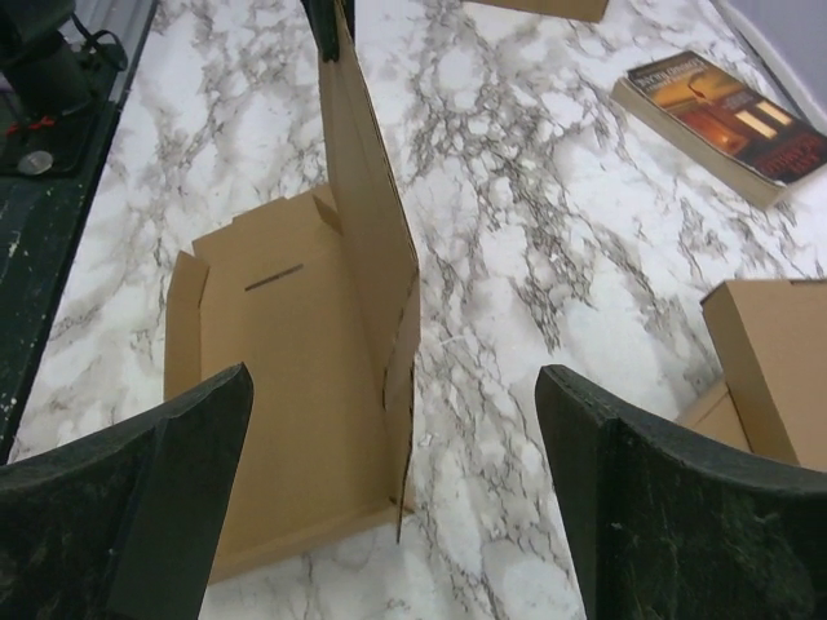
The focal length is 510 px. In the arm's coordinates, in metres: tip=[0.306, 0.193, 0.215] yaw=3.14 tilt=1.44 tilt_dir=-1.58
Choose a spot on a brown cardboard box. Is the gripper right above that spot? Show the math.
Brown cardboard box: at (300, 291)
Where the gripper would land: (387, 494)
Offset right in the picture ≈ -0.065 m
Offset up in the picture ≈ 0.148 m
Picture right, in the arm's axes = (cos(yaw), sin(yaw)) = (cos(3.14), sin(3.14)) = (-1.000, 0.002)
Picture up, in the arm's axes = (-sin(yaw), cos(yaw)) = (-0.002, -1.000)
Move = offset right × picture right + offset up × picture up = -0.065 × (-1.000, 0.002) + 0.148 × (-0.002, -1.000) = (0.065, -0.148) m
New position = tip + move = (0.306, 0.193) + (0.065, -0.148) = (0.371, 0.045) m
Length of the move = √(0.065² + (-0.148)²) = 0.162 m
Lined up (within 0.02 m)? 0.162 ≥ 0.02, so no
